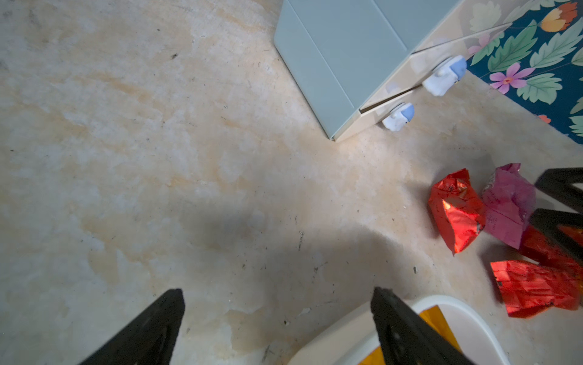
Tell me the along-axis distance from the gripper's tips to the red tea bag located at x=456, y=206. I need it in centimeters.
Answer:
About 11 cm, forward only.
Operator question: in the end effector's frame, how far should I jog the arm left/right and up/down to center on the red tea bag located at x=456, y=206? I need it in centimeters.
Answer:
Go 17 cm to the right and 2 cm down.
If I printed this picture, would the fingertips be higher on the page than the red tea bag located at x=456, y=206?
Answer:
No.
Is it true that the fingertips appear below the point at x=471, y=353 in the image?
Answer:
No.
